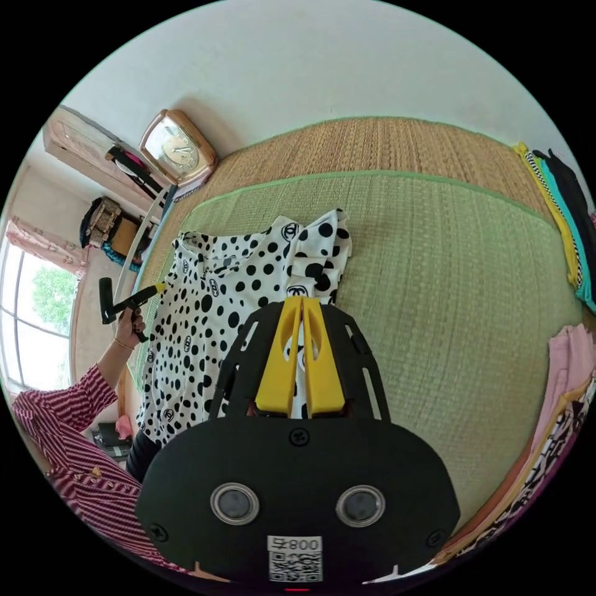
### Identify whichever of the surface at [323, 249] and the surface at [179, 284] lies farther from the camera. Reply in plain English.
It would be the surface at [179, 284].

### Find the distance between the surface at [407, 244] and the camera. Reply in plain English.
Roughly 215 millimetres from the viewpoint.

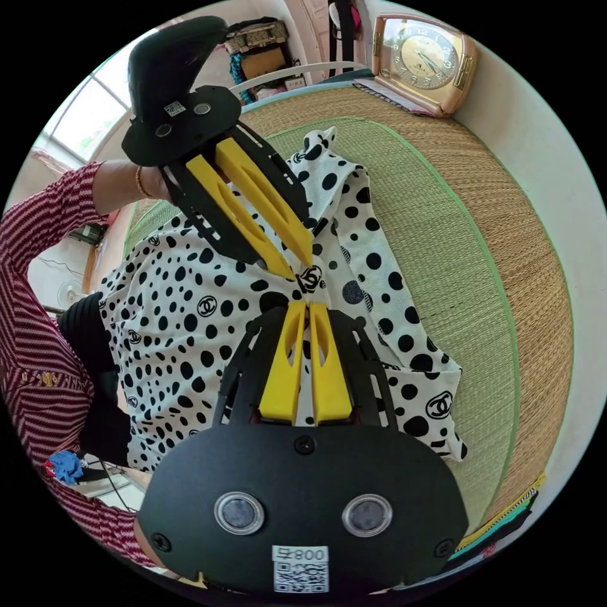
### Identify whichever of the surface at [195, 363] and the surface at [461, 268] lies farther from the camera. Reply in plain English.
It would be the surface at [195, 363].

### Find the distance between the surface at [382, 344] and the camera. Reply in plain English.
Roughly 189 millimetres from the viewpoint.

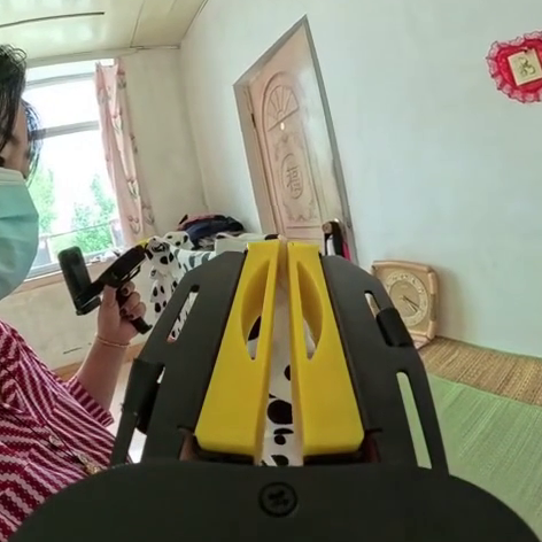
### Identify whichever of the surface at [439, 317] and the surface at [431, 93] lies farther from the camera. Reply in plain English.
It would be the surface at [439, 317].

### Find the distance between the surface at [157, 184] and the camera. Reply in plain English.
Roughly 3050 millimetres from the viewpoint.

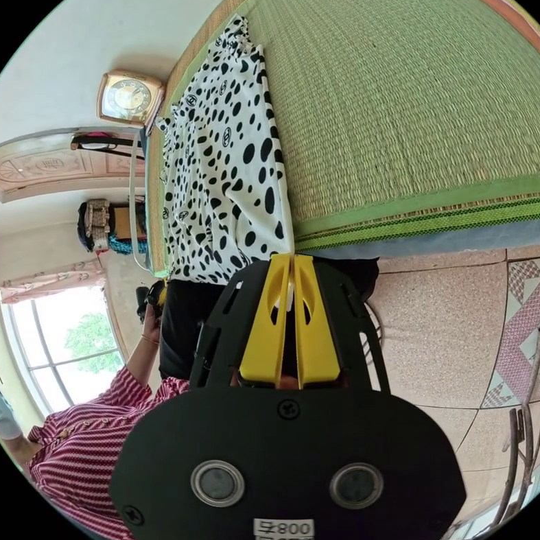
### Identify whichever of the surface at [308, 110] and the surface at [214, 268] lies farther from the camera. Reply in plain English.
It would be the surface at [214, 268].

### Find the distance between the surface at [206, 248] and the camera. Reply in plain English.
Roughly 364 millimetres from the viewpoint.

